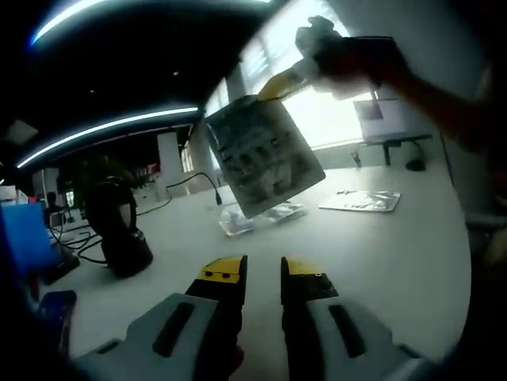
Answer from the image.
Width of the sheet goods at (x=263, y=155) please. 12.1 cm.
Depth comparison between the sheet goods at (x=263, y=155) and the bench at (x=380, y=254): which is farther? The sheet goods.
